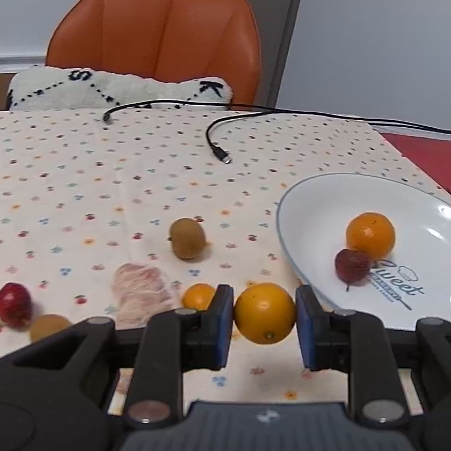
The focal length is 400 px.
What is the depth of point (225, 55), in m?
0.803
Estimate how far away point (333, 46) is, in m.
1.492
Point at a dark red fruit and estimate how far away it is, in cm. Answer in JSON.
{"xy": [353, 266], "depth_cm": 27.1}
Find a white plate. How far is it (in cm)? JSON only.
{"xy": [436, 252], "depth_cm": 33.1}
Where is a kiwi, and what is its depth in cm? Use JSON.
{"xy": [186, 232], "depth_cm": 26.6}
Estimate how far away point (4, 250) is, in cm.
23.3
